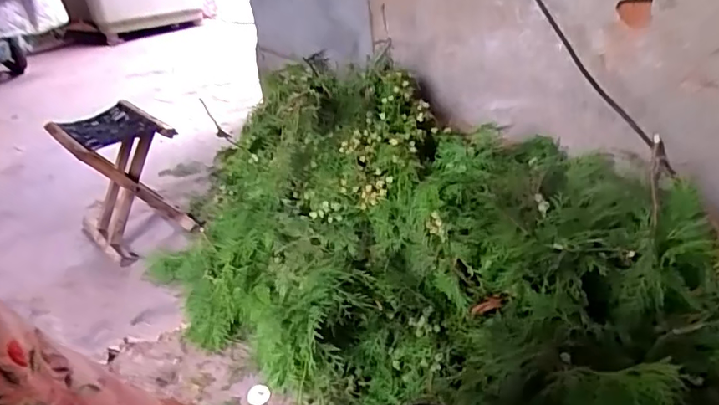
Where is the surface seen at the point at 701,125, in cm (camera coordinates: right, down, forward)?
(59.2, -13.4, 92.5)

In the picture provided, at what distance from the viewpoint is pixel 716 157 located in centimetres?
91.7

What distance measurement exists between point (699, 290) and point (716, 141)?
311mm

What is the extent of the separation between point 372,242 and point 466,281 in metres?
0.225

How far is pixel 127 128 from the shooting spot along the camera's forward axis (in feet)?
4.617

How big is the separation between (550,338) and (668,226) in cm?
28.0

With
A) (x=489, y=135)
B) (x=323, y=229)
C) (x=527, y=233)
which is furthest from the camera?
(x=323, y=229)

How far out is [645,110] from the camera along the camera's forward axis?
1015mm

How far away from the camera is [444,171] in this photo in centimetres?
105.1

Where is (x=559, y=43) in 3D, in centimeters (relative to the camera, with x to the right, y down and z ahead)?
(39.7, -31.4, 105.8)

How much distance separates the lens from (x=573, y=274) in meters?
0.836

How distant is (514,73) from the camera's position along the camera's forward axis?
1.181 meters

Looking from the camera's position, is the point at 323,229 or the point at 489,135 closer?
the point at 489,135

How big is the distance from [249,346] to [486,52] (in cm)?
82.7

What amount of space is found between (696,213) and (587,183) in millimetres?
307

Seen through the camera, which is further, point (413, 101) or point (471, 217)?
point (413, 101)

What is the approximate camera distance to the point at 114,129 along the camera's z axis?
1.402 meters

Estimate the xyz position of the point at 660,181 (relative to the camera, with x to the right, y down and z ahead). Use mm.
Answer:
(456, -31, 809)

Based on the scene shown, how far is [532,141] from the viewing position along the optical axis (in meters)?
1.144

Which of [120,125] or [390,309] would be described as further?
[120,125]

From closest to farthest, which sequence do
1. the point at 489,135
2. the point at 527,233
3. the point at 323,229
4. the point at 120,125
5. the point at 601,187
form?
1. the point at 527,233
2. the point at 601,187
3. the point at 489,135
4. the point at 323,229
5. the point at 120,125

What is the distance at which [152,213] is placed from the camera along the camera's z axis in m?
1.527

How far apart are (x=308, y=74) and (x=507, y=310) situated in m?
0.747
